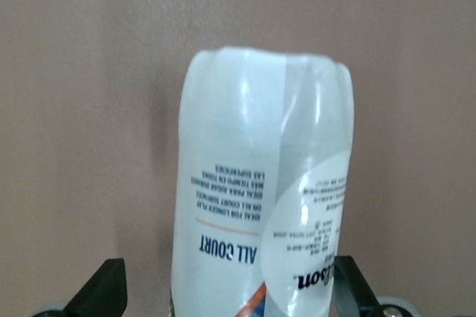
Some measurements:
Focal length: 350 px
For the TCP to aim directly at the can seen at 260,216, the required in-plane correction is one centimetre to the right and four centimetres up.
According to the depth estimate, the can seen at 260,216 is thirteen centimetres from the camera.
